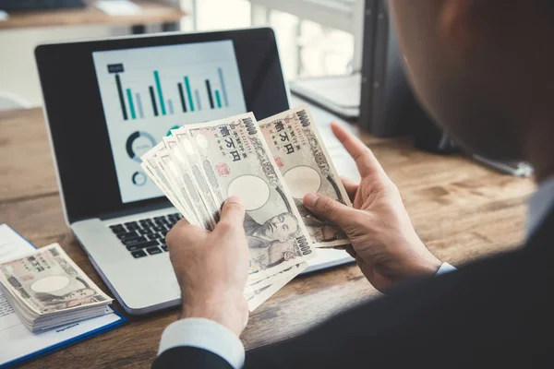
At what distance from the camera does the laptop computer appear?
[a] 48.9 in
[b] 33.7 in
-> a
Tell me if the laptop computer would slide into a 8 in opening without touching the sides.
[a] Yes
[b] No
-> b
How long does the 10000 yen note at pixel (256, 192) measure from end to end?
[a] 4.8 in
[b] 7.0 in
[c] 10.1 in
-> b
